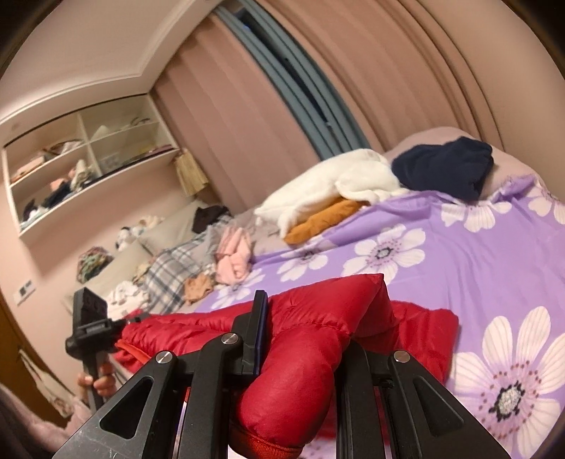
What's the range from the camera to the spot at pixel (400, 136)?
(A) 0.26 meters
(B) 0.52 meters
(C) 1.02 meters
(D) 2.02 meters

C

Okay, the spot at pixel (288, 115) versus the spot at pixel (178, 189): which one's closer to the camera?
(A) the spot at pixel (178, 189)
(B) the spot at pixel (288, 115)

B

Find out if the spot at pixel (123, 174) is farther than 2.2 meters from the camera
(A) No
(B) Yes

A

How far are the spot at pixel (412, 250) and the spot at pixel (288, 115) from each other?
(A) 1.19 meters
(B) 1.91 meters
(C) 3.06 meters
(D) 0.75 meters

A

